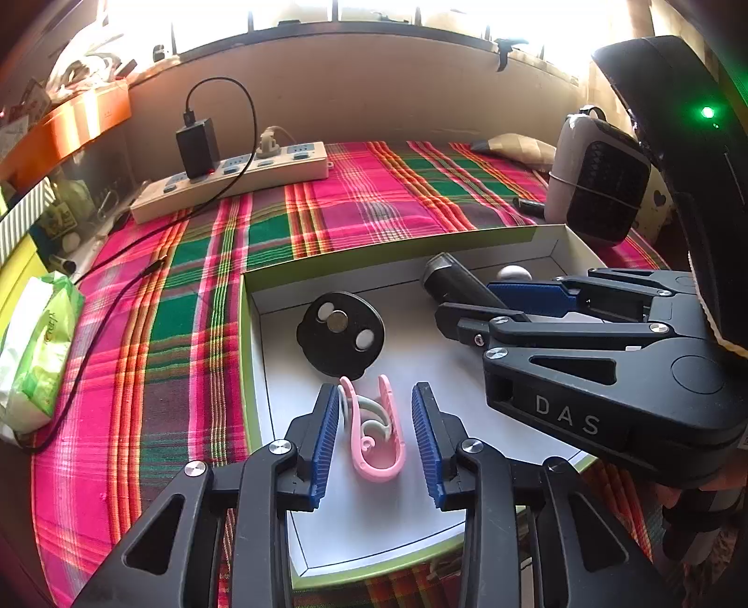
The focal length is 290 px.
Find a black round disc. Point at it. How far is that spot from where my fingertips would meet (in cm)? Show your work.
Where the fingertips would meet: at (373, 393), depth ≈ 13.1 cm
Black round disc: at (340, 340), depth ≈ 13.5 cm
Ahead = object depth - fingertip depth = 13.5 - 13.1 = 0.4 cm
Right of the fingertips ≈ -1.6 cm
Down from the fingertips ≈ -2.4 cm
Distance = sqrt(ahead^2 + right^2 + down^2) = sqrt(0.4^2 + (-1.6)^2 + (-2.4)^2) = 2.9 cm
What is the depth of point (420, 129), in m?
0.442
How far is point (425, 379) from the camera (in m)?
0.144
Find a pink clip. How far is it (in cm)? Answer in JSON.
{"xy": [374, 435], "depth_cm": 11.6}
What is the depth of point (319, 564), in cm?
8.6
